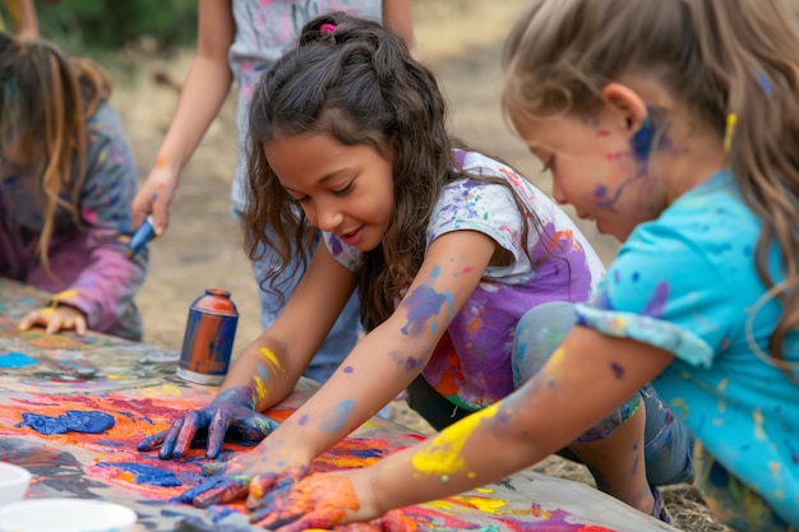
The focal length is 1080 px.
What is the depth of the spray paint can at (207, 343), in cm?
298.4
